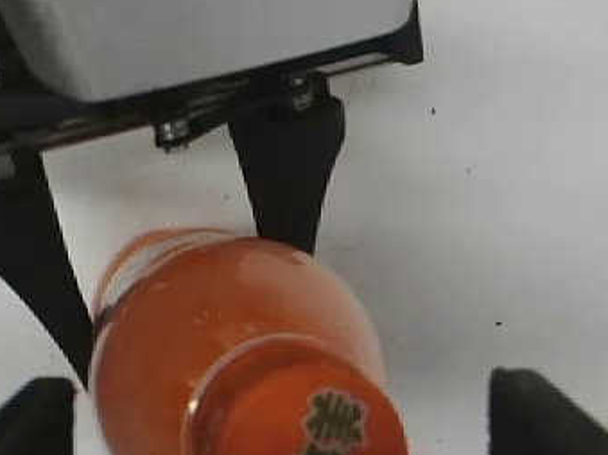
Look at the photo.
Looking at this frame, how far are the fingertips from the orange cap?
0.003m
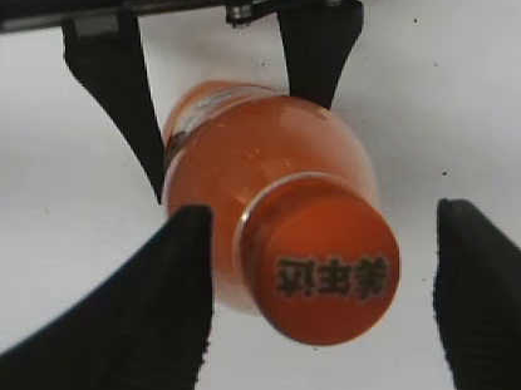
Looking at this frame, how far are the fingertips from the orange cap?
0.006m
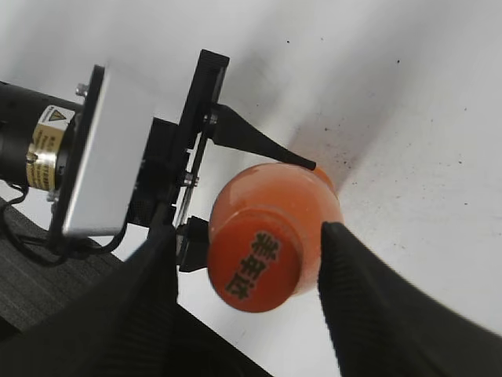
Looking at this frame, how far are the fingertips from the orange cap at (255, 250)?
0.007m
